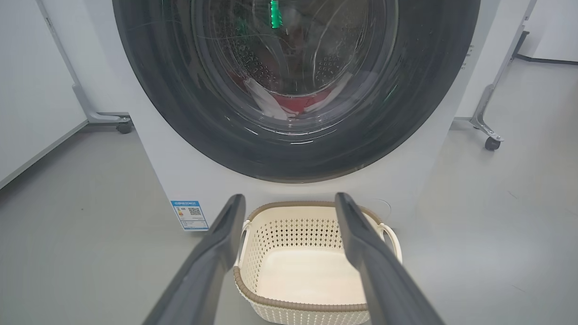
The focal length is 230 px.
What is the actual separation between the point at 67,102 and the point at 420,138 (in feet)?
3.353

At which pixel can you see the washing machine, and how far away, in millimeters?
[181, 173], 426 millimeters

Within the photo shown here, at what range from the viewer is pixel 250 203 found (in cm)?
47.7

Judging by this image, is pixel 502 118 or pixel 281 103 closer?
pixel 281 103

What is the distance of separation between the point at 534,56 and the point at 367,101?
2.892m

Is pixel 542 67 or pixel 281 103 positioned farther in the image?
pixel 542 67

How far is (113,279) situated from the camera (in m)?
0.434

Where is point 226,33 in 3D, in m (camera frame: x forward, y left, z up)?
(0.322, 0.088, 0.184)

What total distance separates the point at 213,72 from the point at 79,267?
18.91 inches

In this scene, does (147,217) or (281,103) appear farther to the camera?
(147,217)

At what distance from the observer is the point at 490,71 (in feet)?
2.813

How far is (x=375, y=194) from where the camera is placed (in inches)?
18.21

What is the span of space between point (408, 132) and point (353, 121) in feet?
0.263

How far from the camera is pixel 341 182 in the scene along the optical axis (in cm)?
44.0

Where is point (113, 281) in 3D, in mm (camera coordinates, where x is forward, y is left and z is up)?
(431, 338, -229)

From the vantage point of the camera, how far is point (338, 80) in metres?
0.369

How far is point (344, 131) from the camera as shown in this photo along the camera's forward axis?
36.3cm

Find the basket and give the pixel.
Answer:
(294, 305)

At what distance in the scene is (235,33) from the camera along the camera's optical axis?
0.331m
